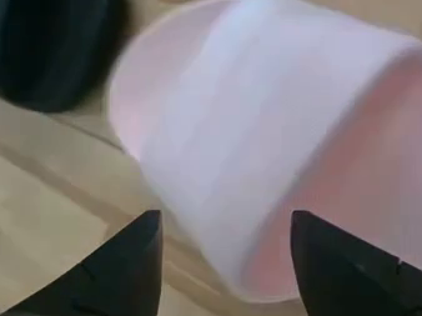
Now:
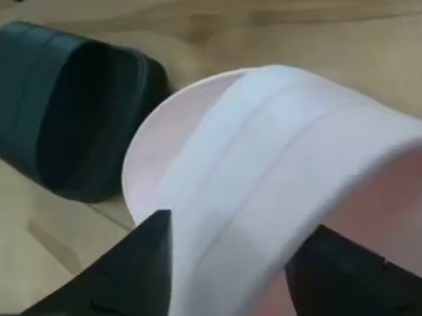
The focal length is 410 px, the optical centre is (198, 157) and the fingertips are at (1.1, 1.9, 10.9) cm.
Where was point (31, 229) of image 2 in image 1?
out of view
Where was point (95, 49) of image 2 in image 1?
out of view
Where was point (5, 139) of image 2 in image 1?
out of view
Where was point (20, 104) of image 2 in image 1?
out of view
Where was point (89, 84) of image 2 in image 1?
out of view
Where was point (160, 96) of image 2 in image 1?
[120, 8]
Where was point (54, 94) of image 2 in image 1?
[8, 4]
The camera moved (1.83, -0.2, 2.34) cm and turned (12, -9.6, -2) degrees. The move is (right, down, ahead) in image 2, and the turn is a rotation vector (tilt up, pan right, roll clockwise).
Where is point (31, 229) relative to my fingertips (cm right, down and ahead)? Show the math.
Same point in image 1: out of view, so can't triangulate
Depth ≈ 31.2 cm
Right of the camera = (x − centre x) × depth / focal length = (31 − 198) × 31.2 / 410 = -12.7 cm
Down from the camera = (y − centre y) × depth / focal length = (229 − 157) × 31.2 / 410 = 5.5 cm
Offset = (right, down, depth) − fingertips = (-12.7, 5.5, 31.2) − (1.1, 1.9, 10.9) = (-13.8, 3.6, 20.3) cm
If I closed now, would that point be between the fingertips? no
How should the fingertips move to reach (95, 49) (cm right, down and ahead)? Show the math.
Same point in image 1: out of view, so can't triangulate
Depth ≈ 23.7 cm
Right of the camera = (x − centre x) × depth / focal length = (95 − 198) × 23.7 / 410 = -6.0 cm
Down from the camera = (y − centre y) × depth / focal length = (49 − 157) × 23.7 / 410 = -6.2 cm
Offset = (right, down, depth) − fingertips = (-6.0, -6.2, 23.7) − (1.1, 1.9, 10.9) = (-7.1, -8.1, 12.8) cm
If I closed now, would that point be between the fingertips? no
